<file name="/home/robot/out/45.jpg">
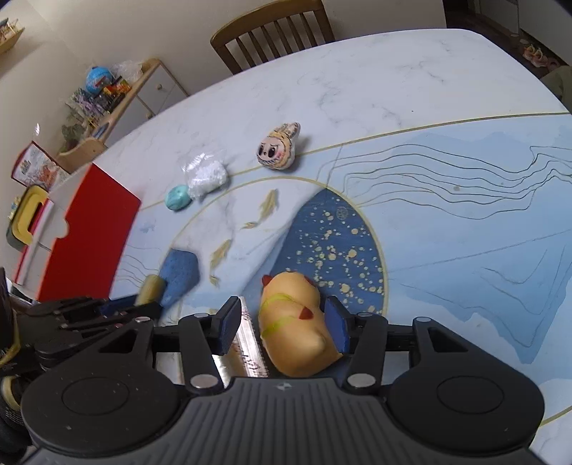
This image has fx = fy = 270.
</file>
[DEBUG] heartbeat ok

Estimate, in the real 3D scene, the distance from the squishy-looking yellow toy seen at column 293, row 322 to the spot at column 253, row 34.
1.087 m or so.
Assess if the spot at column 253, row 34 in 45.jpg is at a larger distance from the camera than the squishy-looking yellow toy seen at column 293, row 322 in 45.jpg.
yes
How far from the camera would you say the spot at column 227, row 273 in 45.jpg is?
It's 0.249 m away.
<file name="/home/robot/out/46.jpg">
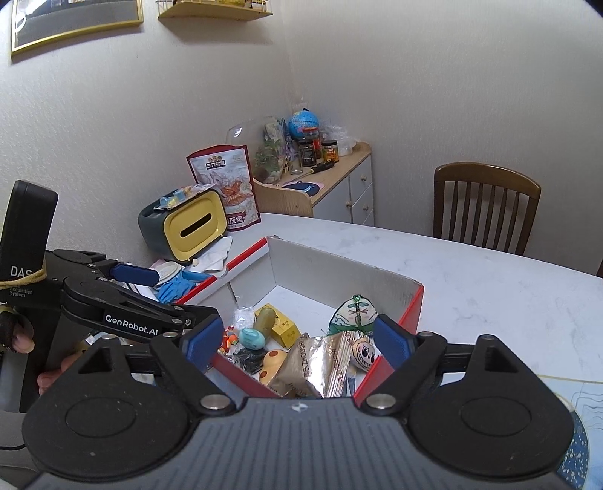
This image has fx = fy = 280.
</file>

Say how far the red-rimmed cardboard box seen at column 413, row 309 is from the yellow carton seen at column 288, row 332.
Best guess: 0.182 m.
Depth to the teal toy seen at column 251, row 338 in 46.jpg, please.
Estimated at 0.370 m.
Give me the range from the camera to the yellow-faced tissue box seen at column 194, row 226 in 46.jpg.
The camera is 0.635 m from the yellow-faced tissue box seen at column 194, row 226 in 46.jpg.
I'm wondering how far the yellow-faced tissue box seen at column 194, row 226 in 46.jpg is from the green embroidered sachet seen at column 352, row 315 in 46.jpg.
Close to 0.438 m.
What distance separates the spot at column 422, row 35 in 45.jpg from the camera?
About 0.316 m.
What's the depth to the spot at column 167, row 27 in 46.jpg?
That's 0.567 m.
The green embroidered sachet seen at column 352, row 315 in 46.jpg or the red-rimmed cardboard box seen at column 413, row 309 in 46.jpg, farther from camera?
The green embroidered sachet is farther.
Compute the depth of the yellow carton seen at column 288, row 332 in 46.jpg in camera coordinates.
I'd say 0.400 m.
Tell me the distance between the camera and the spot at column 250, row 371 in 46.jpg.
Roughly 0.364 m.
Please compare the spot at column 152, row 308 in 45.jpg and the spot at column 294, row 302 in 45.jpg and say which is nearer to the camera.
The spot at column 294, row 302 in 45.jpg is nearer.
